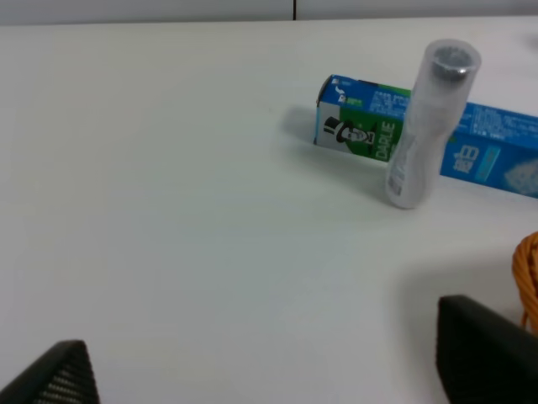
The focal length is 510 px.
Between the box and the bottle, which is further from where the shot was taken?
The box

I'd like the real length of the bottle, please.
Approx. 0.134 m

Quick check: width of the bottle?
Approx. 0.033 m

